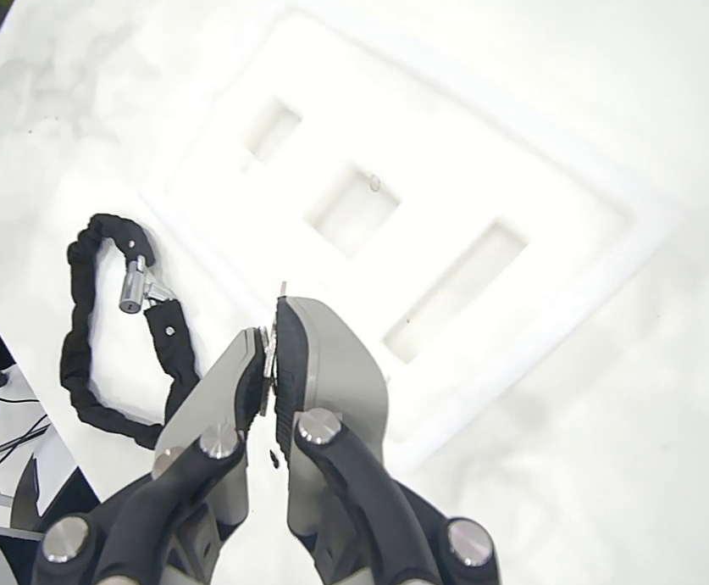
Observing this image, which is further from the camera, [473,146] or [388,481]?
[473,146]

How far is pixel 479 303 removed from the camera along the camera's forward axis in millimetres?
243

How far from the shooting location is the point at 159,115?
1.242ft

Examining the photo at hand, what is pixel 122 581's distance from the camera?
0.164 ft

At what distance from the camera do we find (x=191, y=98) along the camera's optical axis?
0.369 meters

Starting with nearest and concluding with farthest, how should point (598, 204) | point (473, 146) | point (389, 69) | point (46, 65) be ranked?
point (598, 204) → point (473, 146) → point (389, 69) → point (46, 65)

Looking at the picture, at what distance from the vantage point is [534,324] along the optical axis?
9.04 inches

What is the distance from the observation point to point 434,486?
0.879ft

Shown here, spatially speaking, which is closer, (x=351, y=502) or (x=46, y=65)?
(x=351, y=502)

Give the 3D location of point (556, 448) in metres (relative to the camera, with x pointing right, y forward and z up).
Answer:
(0.120, 0.252, -0.094)

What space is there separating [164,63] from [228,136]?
157 mm

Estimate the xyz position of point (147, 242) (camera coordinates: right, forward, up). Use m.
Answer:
(-0.194, 0.354, 0.048)

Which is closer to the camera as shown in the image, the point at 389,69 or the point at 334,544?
the point at 334,544

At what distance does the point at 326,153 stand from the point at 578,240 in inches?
6.39

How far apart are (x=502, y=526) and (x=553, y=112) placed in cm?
26.0

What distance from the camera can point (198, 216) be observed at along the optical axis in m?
0.308

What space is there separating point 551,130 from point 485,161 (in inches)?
1.38

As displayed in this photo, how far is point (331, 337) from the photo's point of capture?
0.102 meters

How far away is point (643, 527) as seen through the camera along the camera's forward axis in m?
0.233

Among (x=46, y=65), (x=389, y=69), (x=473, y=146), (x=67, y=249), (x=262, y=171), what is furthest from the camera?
(x=46, y=65)

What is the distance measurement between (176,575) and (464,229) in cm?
22.9

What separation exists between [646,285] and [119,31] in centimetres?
52.5

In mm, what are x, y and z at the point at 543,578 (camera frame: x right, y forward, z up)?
(116, 243, -173)
